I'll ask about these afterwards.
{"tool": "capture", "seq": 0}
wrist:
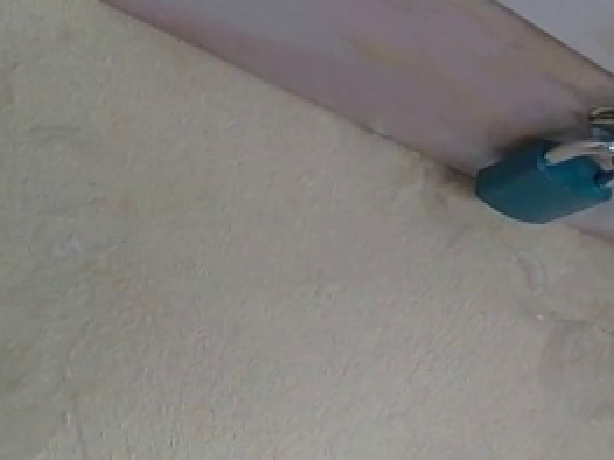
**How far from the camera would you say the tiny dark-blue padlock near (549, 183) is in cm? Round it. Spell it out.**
Twenty-one centimetres.

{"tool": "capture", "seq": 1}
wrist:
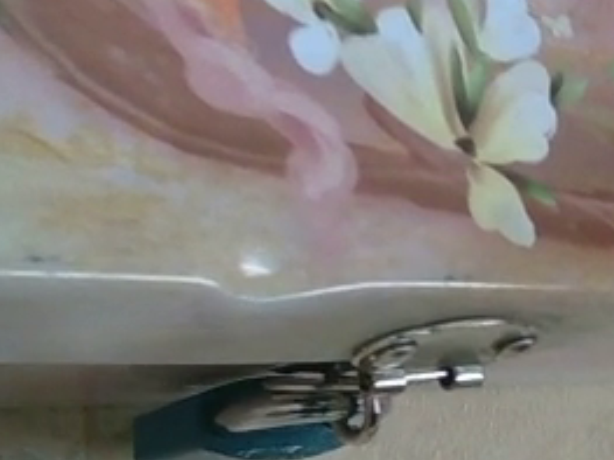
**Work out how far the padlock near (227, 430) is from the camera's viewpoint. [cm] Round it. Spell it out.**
Eleven centimetres.

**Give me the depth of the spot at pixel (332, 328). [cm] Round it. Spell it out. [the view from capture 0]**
Twenty-two centimetres.

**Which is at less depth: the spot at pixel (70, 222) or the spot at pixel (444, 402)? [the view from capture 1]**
The spot at pixel (70, 222).

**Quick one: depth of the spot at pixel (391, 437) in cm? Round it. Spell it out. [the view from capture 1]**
Eighteen centimetres.

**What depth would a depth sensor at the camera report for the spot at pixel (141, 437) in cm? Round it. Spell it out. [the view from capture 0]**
Nineteen centimetres.

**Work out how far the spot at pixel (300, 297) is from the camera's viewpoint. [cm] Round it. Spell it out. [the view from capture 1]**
Eight centimetres.

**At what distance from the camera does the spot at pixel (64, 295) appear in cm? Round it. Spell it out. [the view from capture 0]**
Nineteen centimetres.

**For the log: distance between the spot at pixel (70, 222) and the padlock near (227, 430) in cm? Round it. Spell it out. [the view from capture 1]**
Five centimetres.

